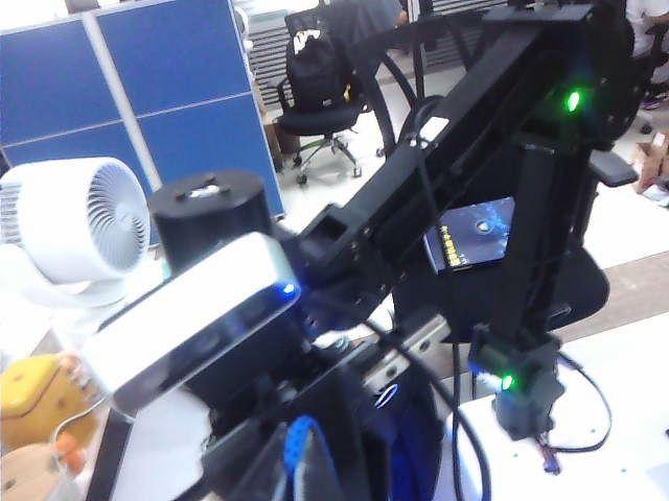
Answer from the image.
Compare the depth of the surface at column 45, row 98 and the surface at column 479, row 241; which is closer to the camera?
The surface at column 479, row 241 is nearer the lens.
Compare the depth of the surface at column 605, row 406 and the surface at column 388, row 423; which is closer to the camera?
The surface at column 388, row 423 is nearer the lens.
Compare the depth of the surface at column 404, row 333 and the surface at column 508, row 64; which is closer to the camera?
The surface at column 404, row 333 is nearer the lens.
